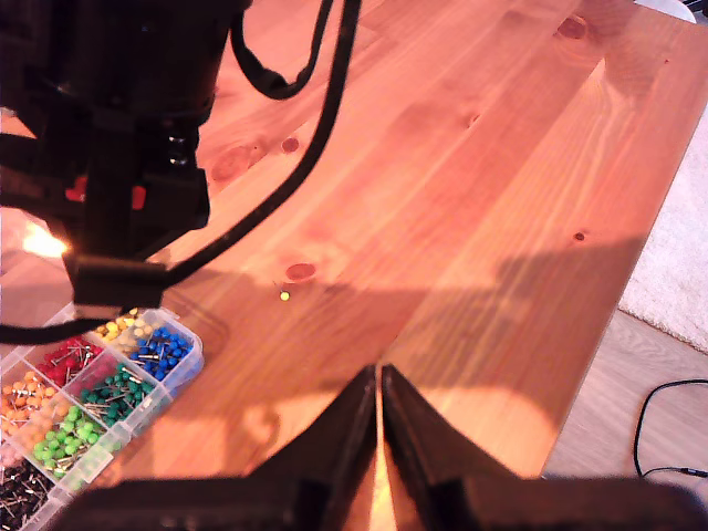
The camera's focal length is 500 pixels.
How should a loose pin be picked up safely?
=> By its head, avoiding the point.
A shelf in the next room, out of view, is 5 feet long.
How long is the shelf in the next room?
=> The shelf is 5 feet long.
Check: the point located at [465, 166] nearer than 0.67 metres to camera? (yes/no)
=> yes
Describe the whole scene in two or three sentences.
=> A wooden surface with visible knots fills most of the view, with shadows falling across it. A clear divided box of colourful pins sits at the left, below a black robot part with cables. A pale floor and a light rug are visible on the right.
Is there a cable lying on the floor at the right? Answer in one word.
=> Yes
